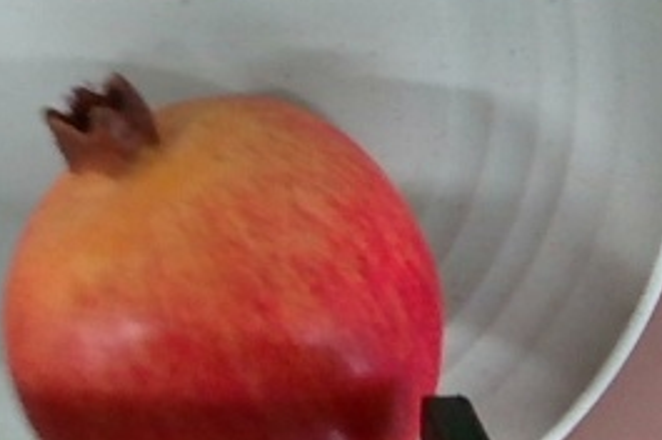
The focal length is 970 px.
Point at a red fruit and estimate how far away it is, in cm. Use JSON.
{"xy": [221, 318], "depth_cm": 14.8}
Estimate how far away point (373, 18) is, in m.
0.19
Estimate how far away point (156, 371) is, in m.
0.15
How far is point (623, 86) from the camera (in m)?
0.18
